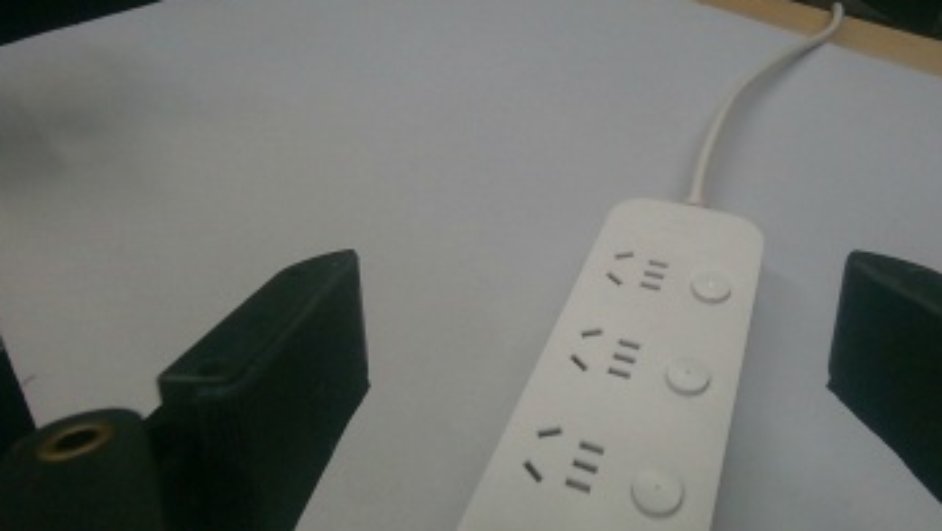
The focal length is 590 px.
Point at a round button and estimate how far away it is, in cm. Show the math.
Pixel: (659, 491)
Edges: (632, 493), (680, 493)
Size in the image = 680 − 632 = 48 px
Real size ≈ 1.4 cm
Depth = focal length × real size / size in the image = 590 × 1.4 / 48 = 17.2 cm
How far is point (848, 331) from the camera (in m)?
0.092
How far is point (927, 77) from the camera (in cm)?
38.6
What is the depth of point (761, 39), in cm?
43.6
